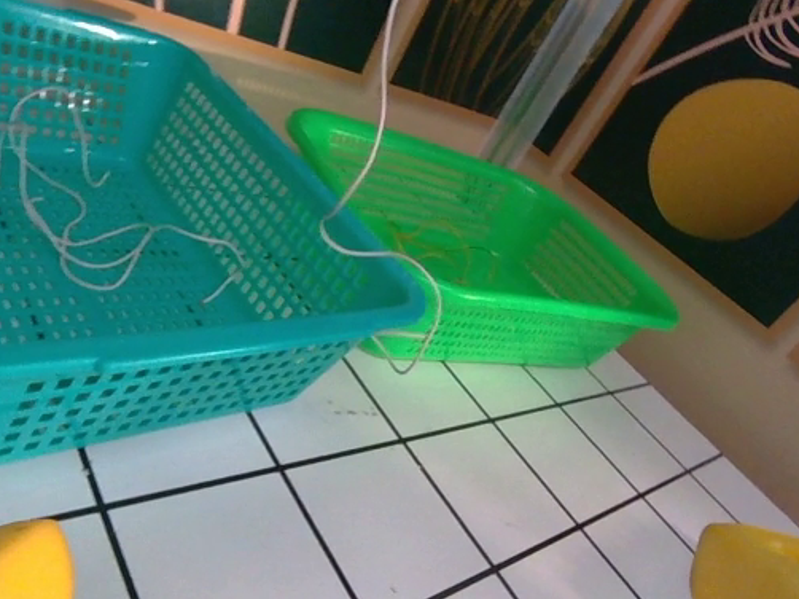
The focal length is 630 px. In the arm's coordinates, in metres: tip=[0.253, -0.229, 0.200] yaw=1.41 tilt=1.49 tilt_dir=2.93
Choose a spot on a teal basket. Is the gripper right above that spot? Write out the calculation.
Teal basket: pixel (40, 365)
Where the gripper would land: below the image
Gap right in the image ≈ -0.080 m
Gap up in the image ≈ 0.104 m
Image right, in the arm's axes = (cos(yaw), sin(yaw)) = (cos(1.41), sin(1.41)) = (0.160, 0.987)
Image up, in the arm's axes = (-sin(yaw), cos(yaw)) = (-0.987, 0.160)
Move = gap right × image right + gap up × image up = -0.080 × (0.160, 0.987) + 0.104 × (-0.987, 0.160) = (-0.115, -0.062) m
Target = tip + move = (0.253, -0.229) + (-0.115, -0.062) = (0.138, -0.291) m
Distance to move = √((-0.115)² + (-0.062)²) = 0.131 m
Lined up (within 0.02 m)? 0.131 ≥ 0.02, so no
